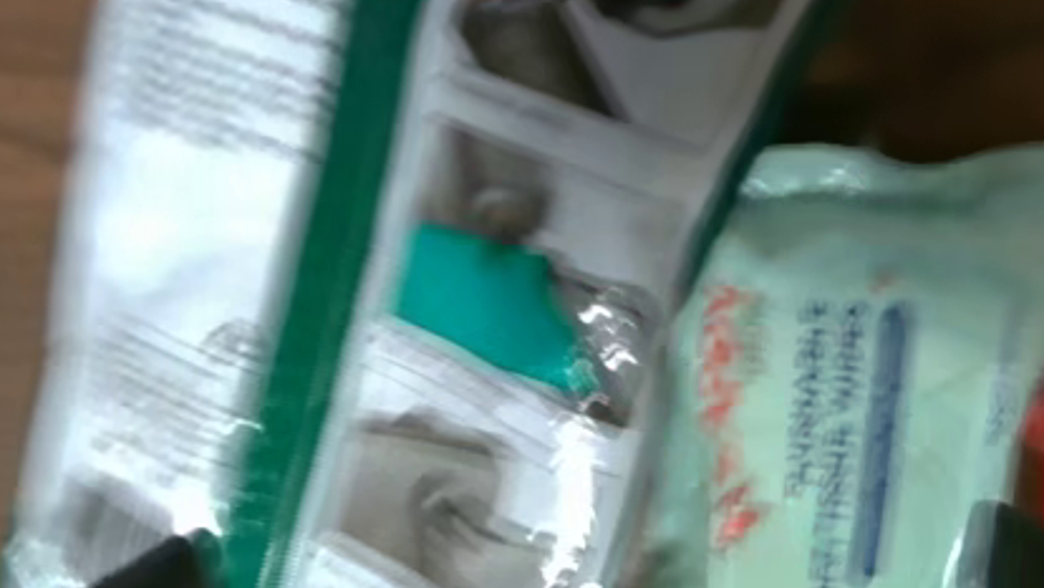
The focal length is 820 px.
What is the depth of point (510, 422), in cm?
13.8
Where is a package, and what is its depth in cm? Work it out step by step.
Location: (871, 319)
Opposite edges: (672, 407), (1012, 480)
Size in the image = √((1012 - 672)² + (480 - 407)²) = 348 px
True size ≈ 5.8 cm
Depth = focal length · true size / size in the image = 820 · 5.8 / 348 = 13.7 cm
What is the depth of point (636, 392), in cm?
13.0
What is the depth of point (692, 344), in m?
0.131
